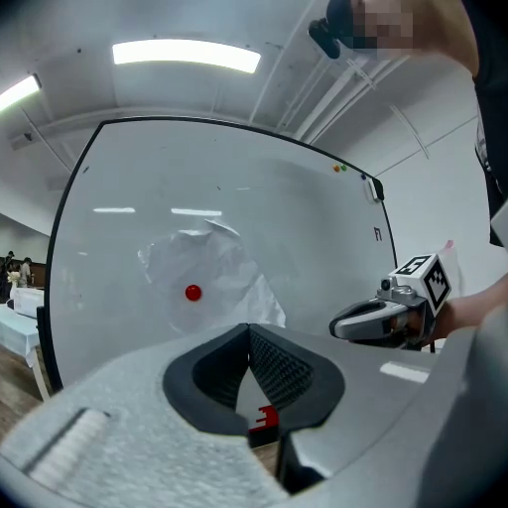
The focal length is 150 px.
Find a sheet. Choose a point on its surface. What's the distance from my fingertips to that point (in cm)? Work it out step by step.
Where the fingertips would meet: pixel (257, 320), depth ≈ 11.0 cm
Sheet: pixel (213, 273), depth ≈ 29.8 cm
Forward = object depth - fingertip depth = 29.8 - 11.0 = 18.8 cm
Right of the fingertips ≈ -7.7 cm
Down from the fingertips ≈ -1.0 cm
Distance = sqrt(forward^2 + right^2 + down^2) = sqrt(18.8^2 + (-7.7)^2 + (-1.0)^2) = 20.3 cm
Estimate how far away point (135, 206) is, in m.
0.282
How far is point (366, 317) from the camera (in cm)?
15.2
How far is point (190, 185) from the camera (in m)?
0.327
